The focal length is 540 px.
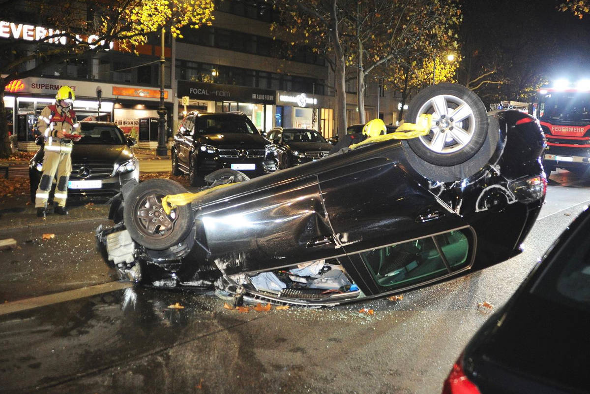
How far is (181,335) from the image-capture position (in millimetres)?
4074

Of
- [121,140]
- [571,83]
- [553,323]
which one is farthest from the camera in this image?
[571,83]

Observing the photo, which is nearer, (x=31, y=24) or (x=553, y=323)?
(x=553, y=323)

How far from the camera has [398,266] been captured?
168 inches

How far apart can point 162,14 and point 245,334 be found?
739 inches

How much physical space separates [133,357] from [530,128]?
3.36 meters

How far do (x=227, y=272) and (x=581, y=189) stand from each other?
13.7m

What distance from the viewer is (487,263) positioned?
4086 mm

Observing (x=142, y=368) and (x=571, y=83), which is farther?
(x=571, y=83)

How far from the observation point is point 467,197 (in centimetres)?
392

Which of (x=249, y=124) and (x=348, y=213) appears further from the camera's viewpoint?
(x=249, y=124)

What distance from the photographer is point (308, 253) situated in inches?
155

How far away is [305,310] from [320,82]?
163 feet

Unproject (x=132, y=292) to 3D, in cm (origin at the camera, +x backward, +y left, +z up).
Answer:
(-511, 153, -90)

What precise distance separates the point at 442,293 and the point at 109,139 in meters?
8.59

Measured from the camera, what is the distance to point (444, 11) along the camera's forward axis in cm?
2355

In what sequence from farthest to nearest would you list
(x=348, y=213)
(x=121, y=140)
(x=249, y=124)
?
(x=249, y=124), (x=121, y=140), (x=348, y=213)

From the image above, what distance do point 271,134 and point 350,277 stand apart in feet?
53.2

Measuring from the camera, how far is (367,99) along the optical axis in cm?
5900

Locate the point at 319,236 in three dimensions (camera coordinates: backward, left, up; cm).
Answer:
(-392, -18, -28)

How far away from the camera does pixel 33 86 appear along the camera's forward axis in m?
31.3

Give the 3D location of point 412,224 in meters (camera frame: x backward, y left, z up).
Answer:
(-3.86, -0.84, -0.20)

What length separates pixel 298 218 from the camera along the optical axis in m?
3.97
